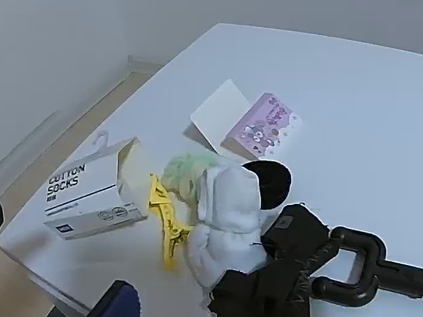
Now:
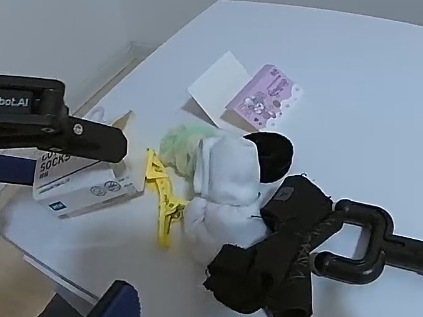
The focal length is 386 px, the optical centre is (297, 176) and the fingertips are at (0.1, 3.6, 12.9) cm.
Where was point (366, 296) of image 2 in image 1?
out of view
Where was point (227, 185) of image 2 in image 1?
[230, 213]
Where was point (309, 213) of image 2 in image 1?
[307, 241]
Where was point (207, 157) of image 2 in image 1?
[211, 186]
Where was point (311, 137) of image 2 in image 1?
[309, 165]
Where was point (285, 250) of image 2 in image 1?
[286, 276]
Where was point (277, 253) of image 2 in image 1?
[278, 278]
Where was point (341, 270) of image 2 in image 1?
[337, 294]
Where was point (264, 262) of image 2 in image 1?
[266, 287]
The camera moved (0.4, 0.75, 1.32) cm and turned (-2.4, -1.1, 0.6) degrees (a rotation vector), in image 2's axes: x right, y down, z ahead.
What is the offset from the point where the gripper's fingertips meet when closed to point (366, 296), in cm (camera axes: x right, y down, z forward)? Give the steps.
Same point in image 1: out of view, so can't triangulate
Estimated depth ≈ 19.5 cm
Right of the camera ≈ 3.6 cm
Down from the camera ≈ 6.3 cm
From the fingertips = (right, down, depth) − fingertips = (3.6, 6.3, 19.5) − (0.1, 3.6, 12.9) = (3.5, 2.7, 6.6) cm
Between the fingers? no
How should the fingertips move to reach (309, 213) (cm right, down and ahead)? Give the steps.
Same point in image 1: (307, 241)
Lens distortion: small
With the camera's turn undone = (307, 241) rotated by (2.4, 1.1, -0.6) degrees = (315, 224)
Parallax in y = 224 − 213 = 11 px
Pixels from centre = 224 − 176 = 48 px
Depth = (focal length × move down − pixels from centre × move ahead) / parallax = (386 × 0.75 − 48 × 1.32) / 11 = (289.5 − 63.36) / 11 = 226.14 / 11 = 20.6 cm
Right of the camera = (x − centre x) × depth / focal length = (309 − 297) × 20.6 / 386 = 0.6 cm
Down from the camera = (y − centre y) × depth / focal length = (213 − 176) × 20.6 / 386 = 2.0 cm
From the fingertips = (right, down, depth) − fingertips = (0.6, 2.0, 20.6) − (0.1, 3.6, 12.9) = (0.5, -1.6, 7.7) cm
Between the fingers? no
